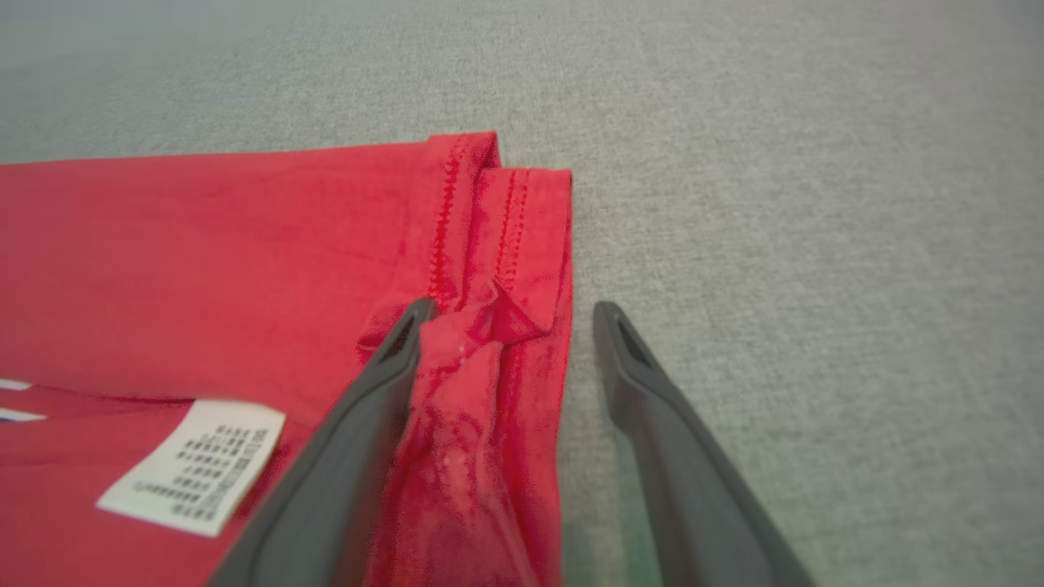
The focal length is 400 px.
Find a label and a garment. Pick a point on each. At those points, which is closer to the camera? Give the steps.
Label: at (183, 487), depth ≈ 7.6 cm
Garment: at (215, 274), depth ≈ 11.9 cm
Compare the depths: 7.6 < 11.9
Closer: label
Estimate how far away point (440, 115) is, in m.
0.155
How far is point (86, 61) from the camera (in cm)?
24.9
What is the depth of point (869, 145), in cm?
13.2
